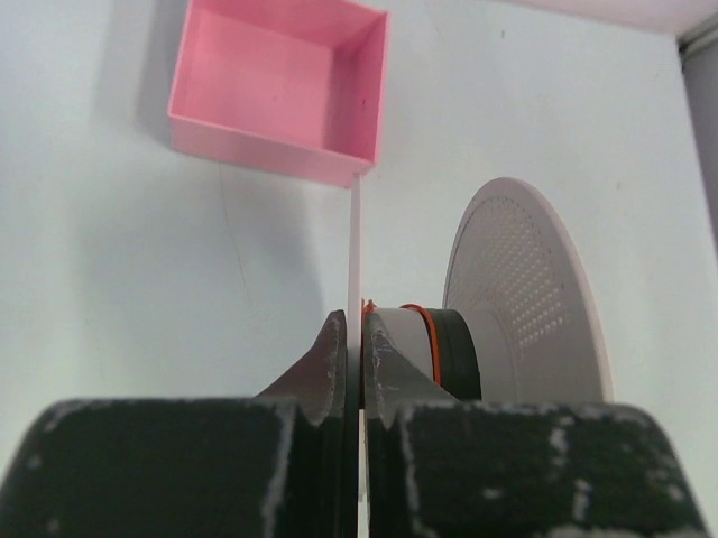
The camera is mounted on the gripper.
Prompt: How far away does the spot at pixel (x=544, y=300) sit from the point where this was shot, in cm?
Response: Maybe 14.0 cm.

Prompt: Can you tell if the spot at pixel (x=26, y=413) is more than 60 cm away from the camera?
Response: Nope

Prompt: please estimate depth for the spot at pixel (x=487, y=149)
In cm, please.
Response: Maybe 50.5 cm.

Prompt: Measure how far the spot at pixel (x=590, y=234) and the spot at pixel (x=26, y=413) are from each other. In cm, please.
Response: Roughly 59.7 cm.

